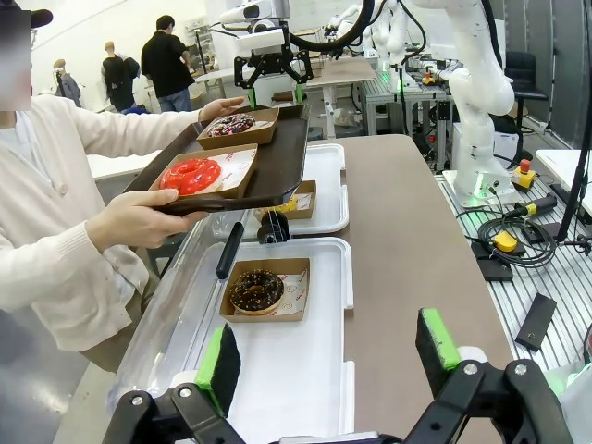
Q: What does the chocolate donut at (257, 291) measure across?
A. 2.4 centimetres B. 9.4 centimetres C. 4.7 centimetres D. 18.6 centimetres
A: B. 9.4 centimetres
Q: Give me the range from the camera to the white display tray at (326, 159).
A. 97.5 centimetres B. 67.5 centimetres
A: A. 97.5 centimetres
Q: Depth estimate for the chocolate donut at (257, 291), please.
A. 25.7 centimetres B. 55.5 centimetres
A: B. 55.5 centimetres
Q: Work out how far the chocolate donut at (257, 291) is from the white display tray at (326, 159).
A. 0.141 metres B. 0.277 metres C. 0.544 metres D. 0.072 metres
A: C. 0.544 metres
